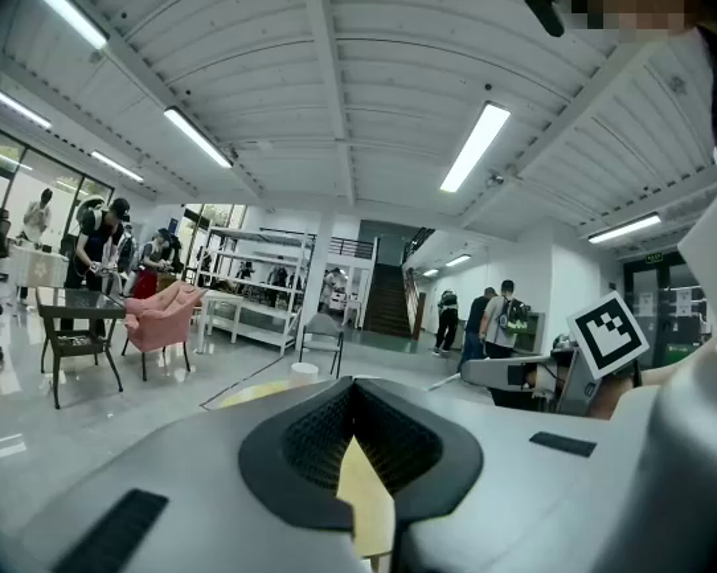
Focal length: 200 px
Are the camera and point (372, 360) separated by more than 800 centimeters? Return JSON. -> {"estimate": false}
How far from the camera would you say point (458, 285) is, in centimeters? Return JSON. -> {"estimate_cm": 567}
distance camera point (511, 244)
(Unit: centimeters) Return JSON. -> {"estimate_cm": 366}
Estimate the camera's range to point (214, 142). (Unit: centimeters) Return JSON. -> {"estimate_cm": 215}
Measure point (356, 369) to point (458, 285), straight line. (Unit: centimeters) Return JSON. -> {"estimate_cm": 426}
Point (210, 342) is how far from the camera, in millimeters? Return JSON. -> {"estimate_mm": 2603}
